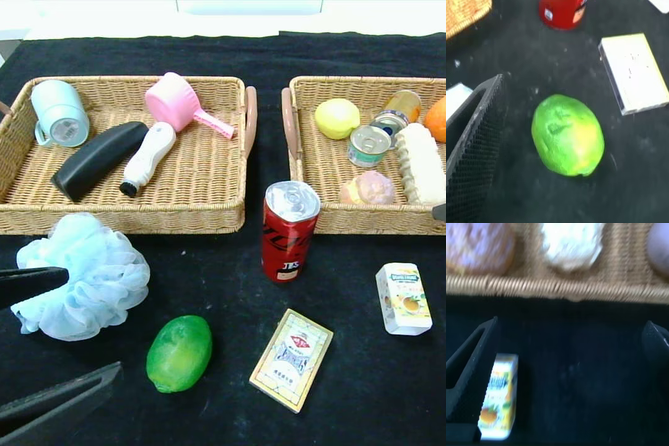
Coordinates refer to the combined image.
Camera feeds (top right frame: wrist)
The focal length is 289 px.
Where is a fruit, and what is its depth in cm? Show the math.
Pixel: (566, 135)
Opposite edges: (567, 96), (567, 176)
Apparent span = 176 − 96 = 80 px
Actual span ≈ 7.3 cm
Depth = focal length × actual span / apparent span = 289 × 7.3 / 80 = 26.4 cm
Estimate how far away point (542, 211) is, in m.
0.28
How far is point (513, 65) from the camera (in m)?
0.33
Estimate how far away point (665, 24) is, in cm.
42.3
